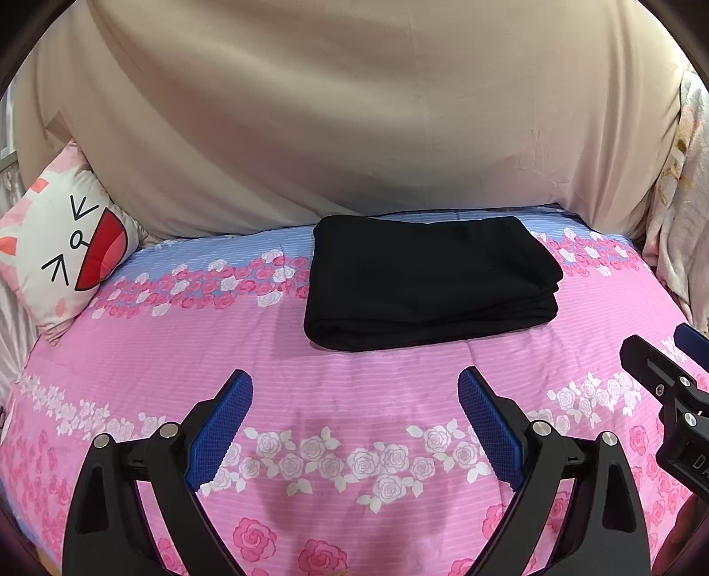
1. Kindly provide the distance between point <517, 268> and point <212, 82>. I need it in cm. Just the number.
45.2
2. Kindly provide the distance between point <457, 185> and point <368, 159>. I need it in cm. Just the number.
15.0
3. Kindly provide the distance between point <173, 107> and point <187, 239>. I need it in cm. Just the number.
30.9
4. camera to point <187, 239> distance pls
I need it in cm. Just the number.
51.5
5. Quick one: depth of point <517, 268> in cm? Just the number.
28.0
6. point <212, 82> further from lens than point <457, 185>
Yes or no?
No
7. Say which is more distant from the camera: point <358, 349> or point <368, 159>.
point <368, 159>
